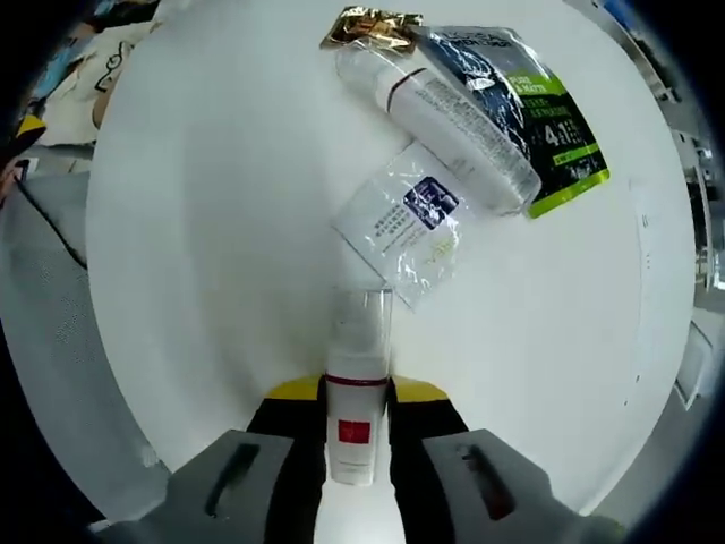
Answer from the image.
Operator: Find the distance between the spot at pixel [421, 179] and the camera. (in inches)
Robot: 4.5 in or so.
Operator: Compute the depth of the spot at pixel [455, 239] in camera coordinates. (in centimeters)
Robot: Somewhere near 11.6 cm.
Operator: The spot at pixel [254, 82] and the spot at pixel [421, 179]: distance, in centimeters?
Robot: It's about 13.2 cm.
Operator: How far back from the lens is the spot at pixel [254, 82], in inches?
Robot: The depth is 4.4 in.
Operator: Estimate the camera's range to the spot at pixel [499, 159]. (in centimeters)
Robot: Approximately 8.5 cm.
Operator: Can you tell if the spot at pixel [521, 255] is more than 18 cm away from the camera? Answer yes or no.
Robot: No
